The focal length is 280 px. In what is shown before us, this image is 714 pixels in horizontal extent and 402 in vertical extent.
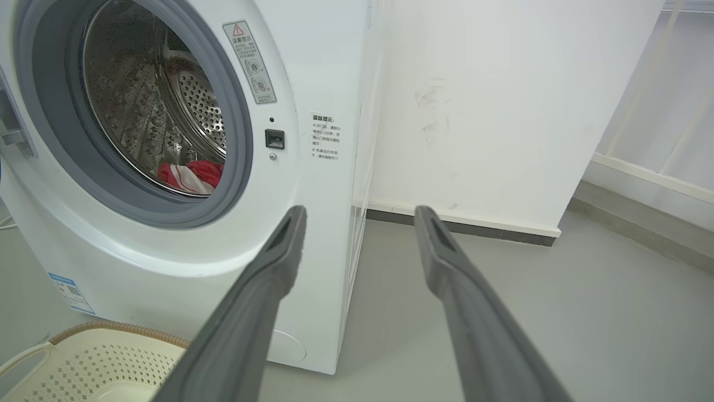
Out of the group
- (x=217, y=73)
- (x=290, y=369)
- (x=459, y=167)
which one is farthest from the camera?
(x=459, y=167)

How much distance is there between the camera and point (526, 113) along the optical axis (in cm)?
79.4

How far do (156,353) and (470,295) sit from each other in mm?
583

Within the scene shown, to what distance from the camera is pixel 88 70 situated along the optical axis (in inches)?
16.60

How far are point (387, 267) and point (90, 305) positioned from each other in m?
0.718

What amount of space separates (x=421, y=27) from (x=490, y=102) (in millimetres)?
290

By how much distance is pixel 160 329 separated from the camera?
1.799 ft

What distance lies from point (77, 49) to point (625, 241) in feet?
5.417

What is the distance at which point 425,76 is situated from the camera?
0.802m

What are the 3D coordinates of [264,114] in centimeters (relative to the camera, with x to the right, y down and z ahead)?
(-10.5, -9.6, 31.4)

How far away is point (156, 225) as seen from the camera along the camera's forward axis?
0.430m

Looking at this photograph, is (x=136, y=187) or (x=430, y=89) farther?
(x=430, y=89)

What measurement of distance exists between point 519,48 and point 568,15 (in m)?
0.130

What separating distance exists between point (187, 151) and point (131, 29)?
0.937ft

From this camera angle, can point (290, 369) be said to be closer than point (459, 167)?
Yes

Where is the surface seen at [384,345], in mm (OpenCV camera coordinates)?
(66, 333, 617)

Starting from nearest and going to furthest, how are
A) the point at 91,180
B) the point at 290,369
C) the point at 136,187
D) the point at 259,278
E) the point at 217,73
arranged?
the point at 259,278, the point at 217,73, the point at 91,180, the point at 136,187, the point at 290,369

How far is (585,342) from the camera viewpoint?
2.102ft

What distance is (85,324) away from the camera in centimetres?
43.2

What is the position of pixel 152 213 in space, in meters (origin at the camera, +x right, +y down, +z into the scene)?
(-0.317, 0.024, 0.422)

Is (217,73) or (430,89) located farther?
(430,89)

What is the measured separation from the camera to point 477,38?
0.731m

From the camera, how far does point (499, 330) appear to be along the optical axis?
0.065 meters
